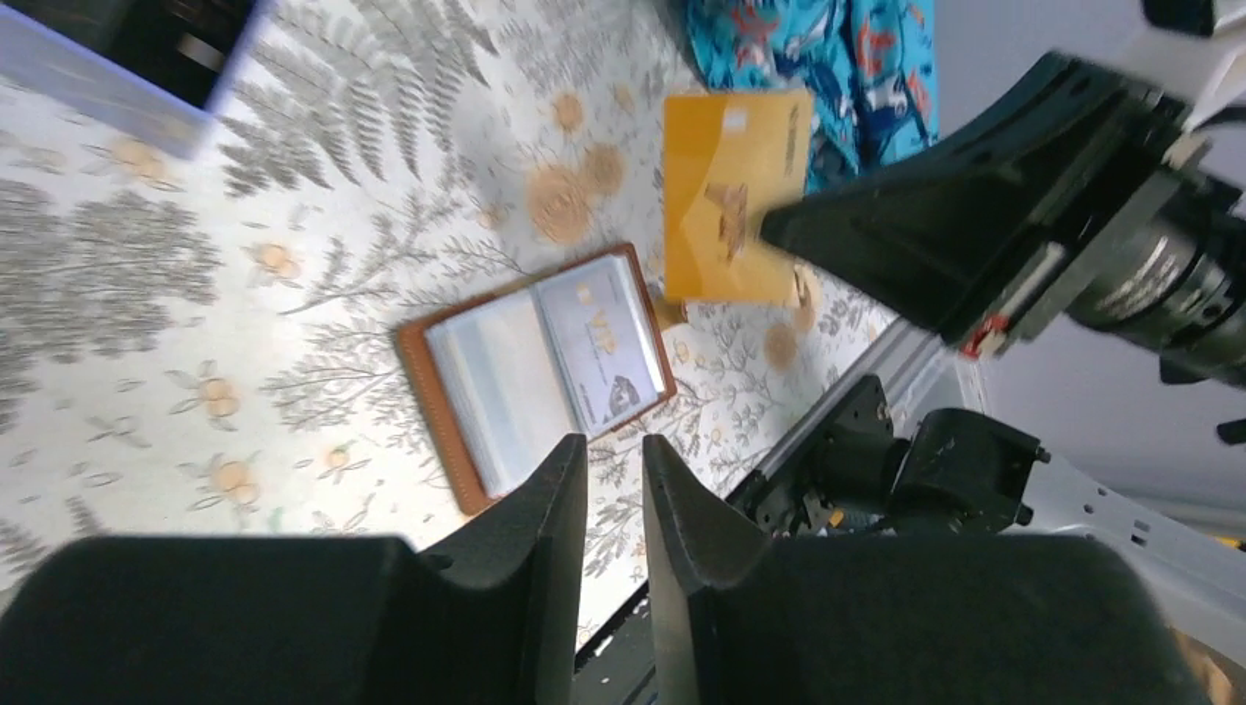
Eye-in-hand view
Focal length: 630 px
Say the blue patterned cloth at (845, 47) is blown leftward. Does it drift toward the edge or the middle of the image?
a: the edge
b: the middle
b

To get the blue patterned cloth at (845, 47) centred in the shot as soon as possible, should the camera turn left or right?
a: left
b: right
b

